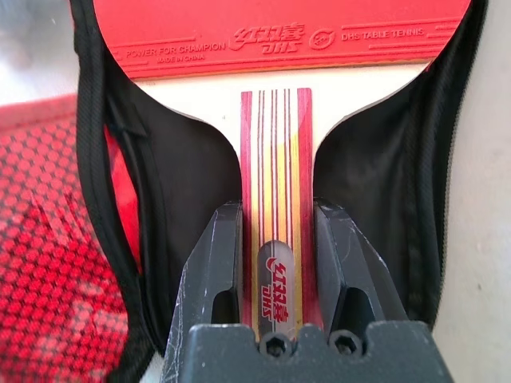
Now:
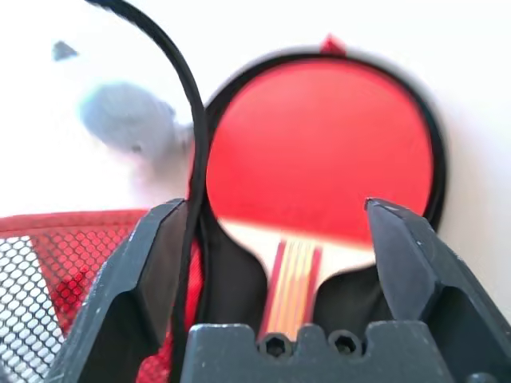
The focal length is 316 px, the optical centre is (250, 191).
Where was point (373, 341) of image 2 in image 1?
on the gripper
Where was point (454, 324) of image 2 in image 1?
on the gripper
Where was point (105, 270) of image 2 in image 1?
on the gripper
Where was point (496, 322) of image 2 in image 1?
on the gripper
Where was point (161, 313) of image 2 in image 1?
on the gripper
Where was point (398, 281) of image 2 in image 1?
on the gripper
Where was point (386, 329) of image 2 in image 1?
on the gripper
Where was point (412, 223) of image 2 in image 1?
on the gripper
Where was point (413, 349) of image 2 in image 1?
on the gripper
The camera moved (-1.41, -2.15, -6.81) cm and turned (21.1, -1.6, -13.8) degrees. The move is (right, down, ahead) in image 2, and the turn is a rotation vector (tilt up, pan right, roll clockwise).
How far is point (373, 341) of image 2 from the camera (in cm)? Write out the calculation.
In image 1: it moves with the camera, so can't triangulate
Estimated depth ≈ 6.0 cm
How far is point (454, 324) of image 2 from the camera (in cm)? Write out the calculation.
In image 1: it moves with the camera, so can't triangulate
Estimated depth ≈ 7.5 cm
